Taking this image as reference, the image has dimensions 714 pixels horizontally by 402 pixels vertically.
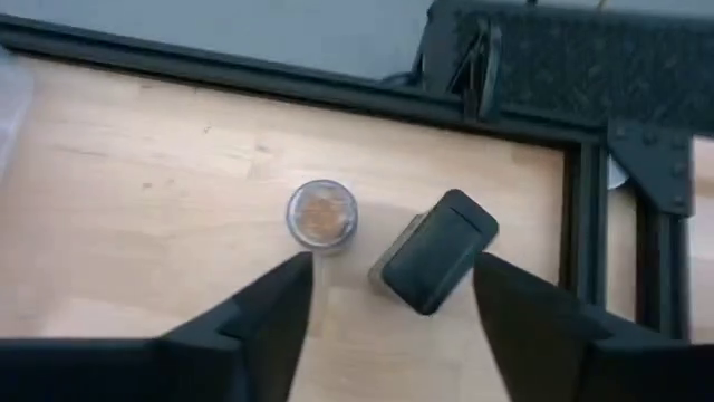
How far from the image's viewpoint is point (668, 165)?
241 millimetres

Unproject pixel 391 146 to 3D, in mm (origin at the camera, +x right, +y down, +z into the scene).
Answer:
(23, -40, 260)

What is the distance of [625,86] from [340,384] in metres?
0.656

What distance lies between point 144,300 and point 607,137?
12.85 inches

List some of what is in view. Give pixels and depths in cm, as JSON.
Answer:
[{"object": "black boxy container", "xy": [434, 252], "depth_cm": 16.7}, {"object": "round jar", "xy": [322, 212], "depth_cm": 19.2}]

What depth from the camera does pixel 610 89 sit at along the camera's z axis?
0.588 metres

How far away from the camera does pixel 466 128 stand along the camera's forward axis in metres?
0.258

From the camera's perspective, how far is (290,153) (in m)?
0.256

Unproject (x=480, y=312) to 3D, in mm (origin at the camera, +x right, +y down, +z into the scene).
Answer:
(33, 30, 99)

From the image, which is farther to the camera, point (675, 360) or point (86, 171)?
point (86, 171)

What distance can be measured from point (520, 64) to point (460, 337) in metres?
0.514

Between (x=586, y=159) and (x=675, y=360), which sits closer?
(x=675, y=360)

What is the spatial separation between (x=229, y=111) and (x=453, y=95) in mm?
161

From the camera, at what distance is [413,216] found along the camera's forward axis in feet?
0.823

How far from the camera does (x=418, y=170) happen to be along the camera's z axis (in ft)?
0.844

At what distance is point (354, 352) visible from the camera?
23.1 centimetres

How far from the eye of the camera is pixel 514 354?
81mm

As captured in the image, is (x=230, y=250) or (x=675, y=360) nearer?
(x=675, y=360)
